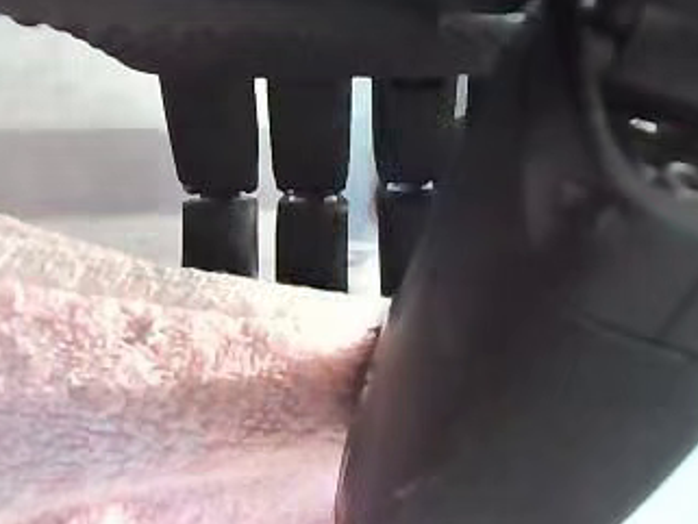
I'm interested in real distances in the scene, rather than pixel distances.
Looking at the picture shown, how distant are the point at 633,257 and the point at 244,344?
0.192 ft

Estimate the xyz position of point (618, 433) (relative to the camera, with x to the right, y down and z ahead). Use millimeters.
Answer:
(27, 17, 65)

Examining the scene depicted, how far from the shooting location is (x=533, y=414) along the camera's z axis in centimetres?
6.6

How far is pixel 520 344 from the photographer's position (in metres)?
0.06

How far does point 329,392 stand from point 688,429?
49mm

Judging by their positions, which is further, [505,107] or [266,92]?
[266,92]

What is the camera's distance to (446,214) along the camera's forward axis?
0.221ft

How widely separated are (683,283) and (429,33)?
1.30 inches

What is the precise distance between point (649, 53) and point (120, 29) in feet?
0.16

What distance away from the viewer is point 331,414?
0.10 meters

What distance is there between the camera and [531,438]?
0.07 meters

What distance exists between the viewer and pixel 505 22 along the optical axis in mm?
60

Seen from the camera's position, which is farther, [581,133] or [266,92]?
[266,92]

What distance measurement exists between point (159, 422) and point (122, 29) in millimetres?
55

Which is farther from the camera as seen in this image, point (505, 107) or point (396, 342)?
point (396, 342)

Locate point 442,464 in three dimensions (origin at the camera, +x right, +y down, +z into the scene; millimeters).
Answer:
(11, 23, 76)

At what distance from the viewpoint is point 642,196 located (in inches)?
2.00

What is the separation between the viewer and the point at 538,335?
6.1 cm

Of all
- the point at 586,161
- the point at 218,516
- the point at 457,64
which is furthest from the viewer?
the point at 218,516

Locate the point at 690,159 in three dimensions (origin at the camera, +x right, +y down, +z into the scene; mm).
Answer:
(29, -9, 54)

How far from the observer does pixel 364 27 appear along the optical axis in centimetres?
6.1

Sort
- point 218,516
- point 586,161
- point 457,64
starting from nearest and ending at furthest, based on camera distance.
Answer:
point 586,161 < point 457,64 < point 218,516

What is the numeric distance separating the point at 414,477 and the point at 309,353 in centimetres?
2.5
